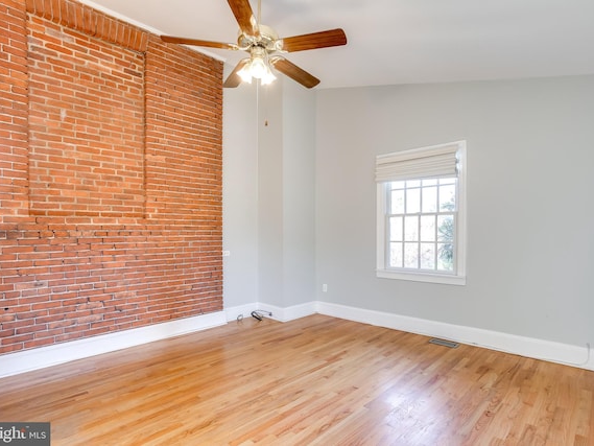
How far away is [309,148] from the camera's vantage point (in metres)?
4.90

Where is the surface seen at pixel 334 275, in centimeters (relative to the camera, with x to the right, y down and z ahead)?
(54, 74, 478)

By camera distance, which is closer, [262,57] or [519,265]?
[262,57]

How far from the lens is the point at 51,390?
2702mm

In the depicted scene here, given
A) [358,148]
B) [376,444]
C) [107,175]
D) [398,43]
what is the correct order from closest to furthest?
[376,444] < [398,43] < [107,175] < [358,148]

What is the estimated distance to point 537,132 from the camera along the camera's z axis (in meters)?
3.13

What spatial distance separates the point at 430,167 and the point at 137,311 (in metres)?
3.59

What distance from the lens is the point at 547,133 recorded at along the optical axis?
121 inches

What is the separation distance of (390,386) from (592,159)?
2.64m

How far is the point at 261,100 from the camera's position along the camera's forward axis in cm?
480

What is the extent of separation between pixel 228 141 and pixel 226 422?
11.1 feet

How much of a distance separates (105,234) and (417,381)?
3.23m

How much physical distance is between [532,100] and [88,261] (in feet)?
15.0

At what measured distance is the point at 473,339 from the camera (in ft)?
11.5

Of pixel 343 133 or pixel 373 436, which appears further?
pixel 343 133

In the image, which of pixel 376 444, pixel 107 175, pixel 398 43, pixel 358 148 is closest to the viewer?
pixel 376 444

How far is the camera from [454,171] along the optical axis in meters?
3.58

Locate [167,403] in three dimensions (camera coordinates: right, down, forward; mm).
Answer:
(-926, 1298, 2477)

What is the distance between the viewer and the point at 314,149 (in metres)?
4.97

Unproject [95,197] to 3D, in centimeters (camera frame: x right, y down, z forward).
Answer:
(-199, -25, 345)

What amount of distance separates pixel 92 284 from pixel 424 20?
374 centimetres

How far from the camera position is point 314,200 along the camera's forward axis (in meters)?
4.97

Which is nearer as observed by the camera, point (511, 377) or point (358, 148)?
point (511, 377)
